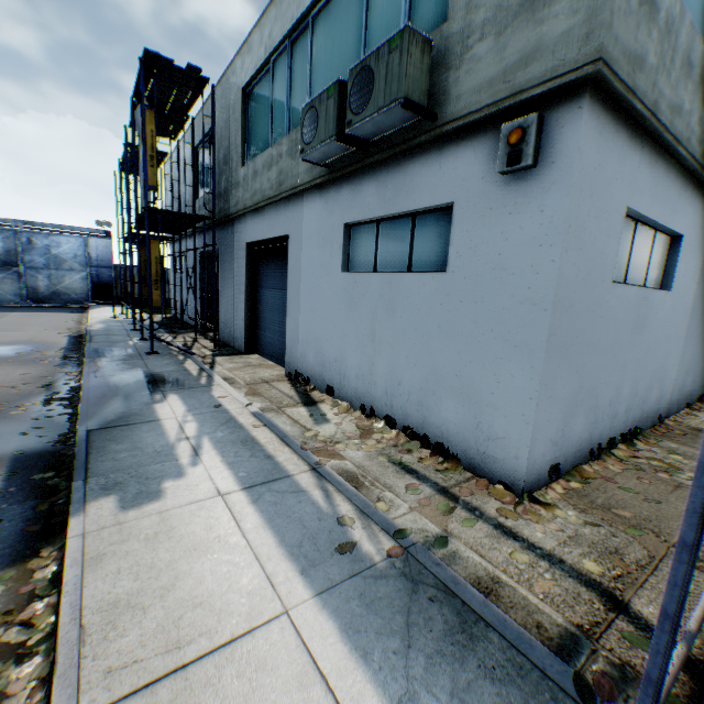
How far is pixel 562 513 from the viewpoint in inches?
173

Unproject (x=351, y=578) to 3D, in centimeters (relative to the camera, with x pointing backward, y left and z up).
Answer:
(-322, 1, -207)

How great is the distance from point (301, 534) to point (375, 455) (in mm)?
2100

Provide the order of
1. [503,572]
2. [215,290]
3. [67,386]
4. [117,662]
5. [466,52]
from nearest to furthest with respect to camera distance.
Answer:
[117,662] → [503,572] → [466,52] → [67,386] → [215,290]

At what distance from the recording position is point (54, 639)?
263cm

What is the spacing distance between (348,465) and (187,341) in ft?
39.0

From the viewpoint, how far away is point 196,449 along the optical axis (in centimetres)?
547

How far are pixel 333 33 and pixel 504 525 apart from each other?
9743 millimetres

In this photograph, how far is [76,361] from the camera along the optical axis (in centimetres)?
1109

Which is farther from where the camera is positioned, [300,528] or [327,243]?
[327,243]

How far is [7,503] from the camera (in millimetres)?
4250

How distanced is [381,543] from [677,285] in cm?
774

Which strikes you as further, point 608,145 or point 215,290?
point 215,290

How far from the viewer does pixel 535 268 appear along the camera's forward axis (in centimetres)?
432

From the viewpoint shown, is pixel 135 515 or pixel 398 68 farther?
pixel 398 68

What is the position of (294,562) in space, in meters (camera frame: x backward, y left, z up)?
(-3.36, 0.55, -2.01)

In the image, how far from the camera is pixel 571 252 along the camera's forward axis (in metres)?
4.23

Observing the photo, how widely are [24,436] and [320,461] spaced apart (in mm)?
5128

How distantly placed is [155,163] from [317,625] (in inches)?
514

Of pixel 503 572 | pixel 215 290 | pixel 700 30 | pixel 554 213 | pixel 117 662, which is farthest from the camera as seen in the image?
pixel 215 290

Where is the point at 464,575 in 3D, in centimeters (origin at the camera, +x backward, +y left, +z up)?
(-333, -107, -212)

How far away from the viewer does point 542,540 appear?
3.88 meters

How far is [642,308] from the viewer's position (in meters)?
6.07
